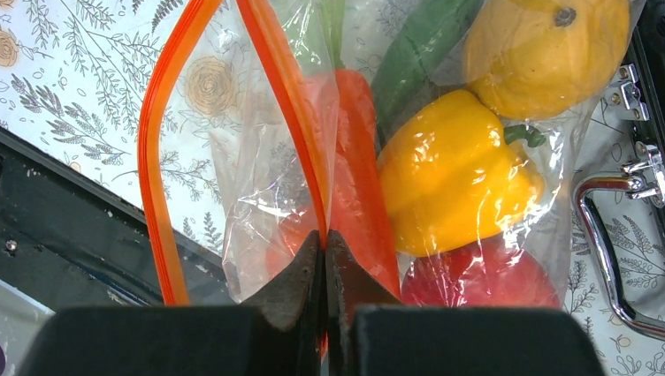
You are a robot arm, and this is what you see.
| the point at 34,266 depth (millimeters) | 329 |
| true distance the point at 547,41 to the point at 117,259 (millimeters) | 333 |
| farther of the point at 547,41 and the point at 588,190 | point at 588,190 |
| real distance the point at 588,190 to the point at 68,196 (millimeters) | 373 |
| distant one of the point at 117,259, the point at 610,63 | point at 117,259 |
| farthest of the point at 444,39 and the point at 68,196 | point at 68,196 |
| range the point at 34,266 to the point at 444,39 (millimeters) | 377 |
